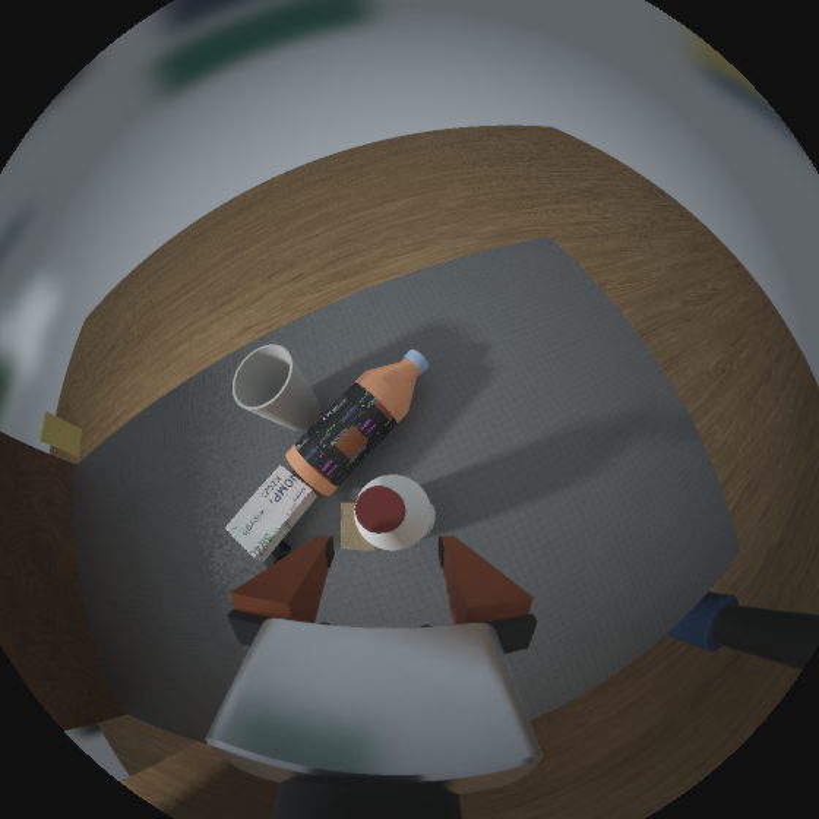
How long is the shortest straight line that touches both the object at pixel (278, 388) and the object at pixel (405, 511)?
0.126 m
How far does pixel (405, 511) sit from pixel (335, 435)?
0.128 m
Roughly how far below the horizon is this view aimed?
67 deg
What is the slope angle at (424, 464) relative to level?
0 deg
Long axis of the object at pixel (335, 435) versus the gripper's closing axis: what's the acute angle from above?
46 deg
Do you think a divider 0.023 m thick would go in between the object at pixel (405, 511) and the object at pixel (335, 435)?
yes
